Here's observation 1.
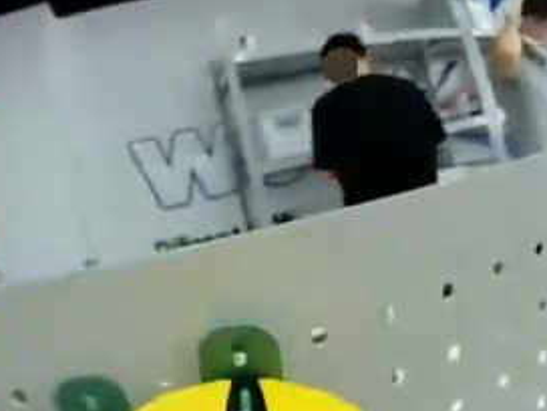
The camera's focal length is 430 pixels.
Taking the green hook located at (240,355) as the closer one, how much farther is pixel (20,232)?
It's 2.01 meters farther away.

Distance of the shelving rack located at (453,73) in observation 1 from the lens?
I'd estimate 2.92 meters.

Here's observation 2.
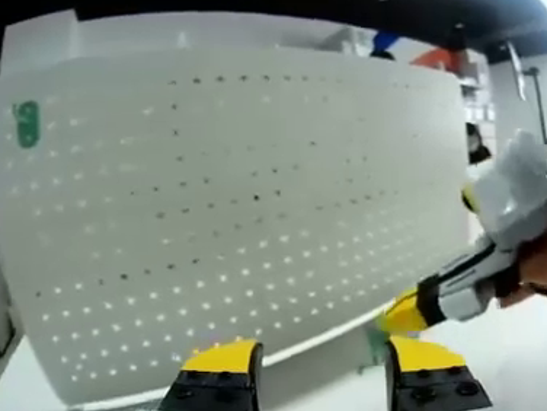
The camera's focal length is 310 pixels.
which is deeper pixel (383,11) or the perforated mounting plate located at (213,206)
I think pixel (383,11).

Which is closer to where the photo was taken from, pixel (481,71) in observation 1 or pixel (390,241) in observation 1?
The nearer one is pixel (390,241) in observation 1.

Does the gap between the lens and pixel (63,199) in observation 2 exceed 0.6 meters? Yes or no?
no

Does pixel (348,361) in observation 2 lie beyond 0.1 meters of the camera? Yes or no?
yes

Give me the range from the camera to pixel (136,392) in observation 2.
Roughly 0.28 meters.

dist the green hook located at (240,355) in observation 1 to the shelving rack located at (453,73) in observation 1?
~3.28 meters

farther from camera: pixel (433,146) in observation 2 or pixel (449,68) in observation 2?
pixel (449,68) in observation 2

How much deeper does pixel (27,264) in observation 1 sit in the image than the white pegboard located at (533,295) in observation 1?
by 1.98 meters

